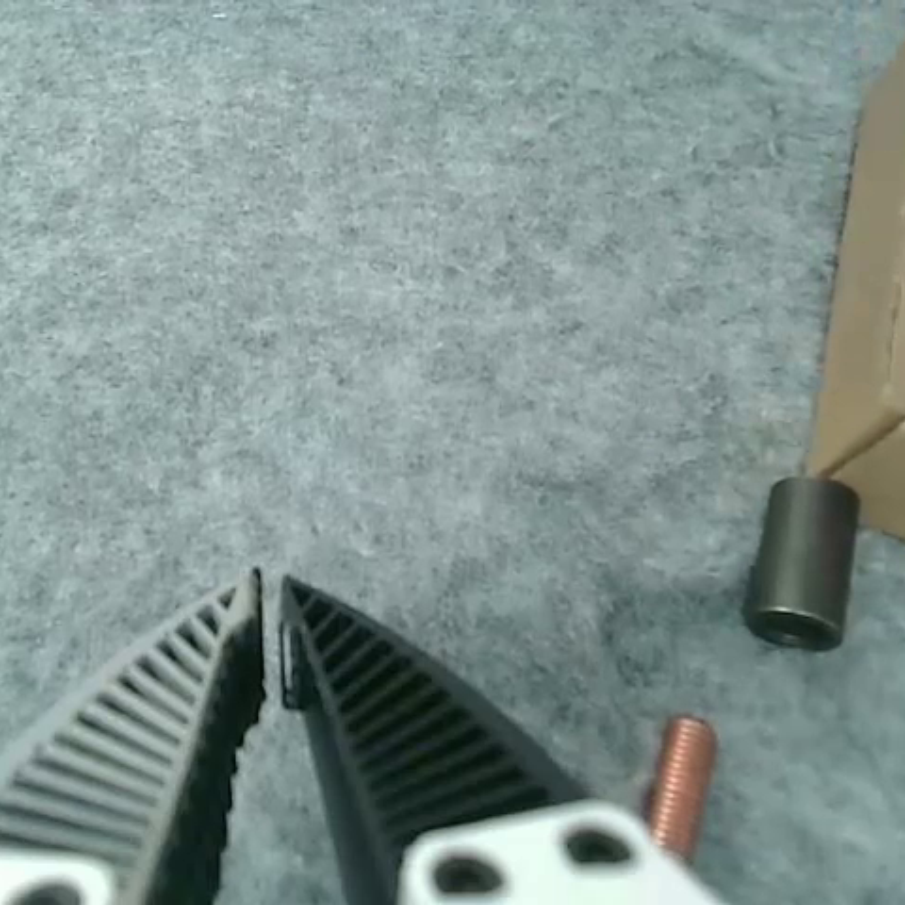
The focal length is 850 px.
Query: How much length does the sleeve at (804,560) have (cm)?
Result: About 3.6 cm.
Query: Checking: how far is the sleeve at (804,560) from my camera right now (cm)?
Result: About 17.7 cm.
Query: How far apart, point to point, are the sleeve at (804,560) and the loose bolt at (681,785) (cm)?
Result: About 5.4 cm.
